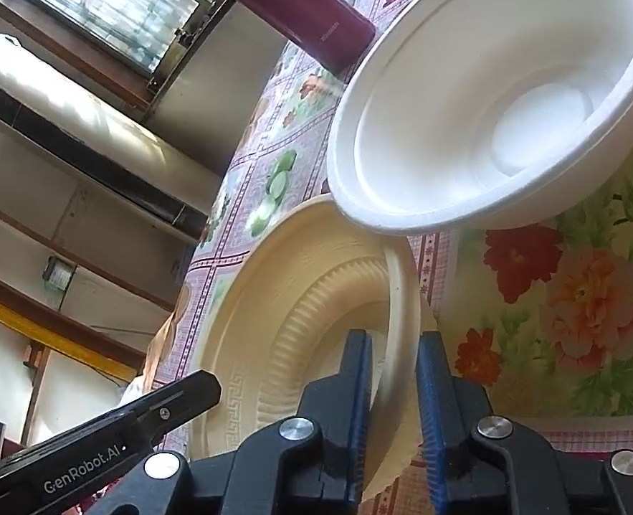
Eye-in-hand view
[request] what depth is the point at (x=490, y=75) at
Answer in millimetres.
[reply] From the viewpoint of this photo, the point at (x=490, y=75) is 187 mm away.
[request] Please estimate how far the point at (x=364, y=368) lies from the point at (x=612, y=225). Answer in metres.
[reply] The Euclidean distance from the point at (x=364, y=368) to the point at (x=612, y=225) measures 0.096 m.
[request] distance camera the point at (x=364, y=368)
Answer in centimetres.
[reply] From the viewpoint of this photo, the point at (x=364, y=368) is 10.4 cm away.
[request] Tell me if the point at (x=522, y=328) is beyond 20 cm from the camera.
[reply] no
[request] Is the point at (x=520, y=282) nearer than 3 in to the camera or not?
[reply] no
